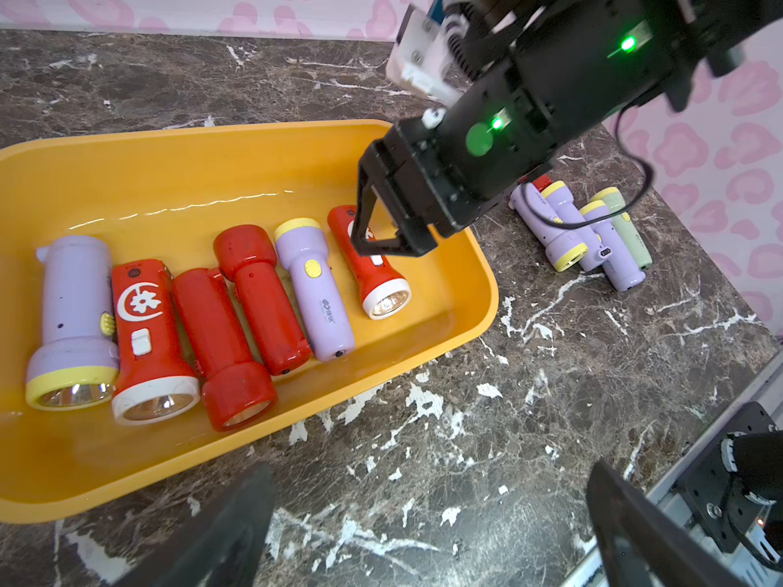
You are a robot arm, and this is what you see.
What width must the gripper clear to close on the lilac flashlight near (300,241)? Report lengths in millimeters.
Answer: 34
Tell me how long the lilac flashlight near (300,241) is, end to end. Report lengths in millimeters.
Answer: 123
What's the 3D distance the red flashlight near (244,249) to the lilac flashlight near (300,241)? Report lengths in millimeters.
Answer: 44
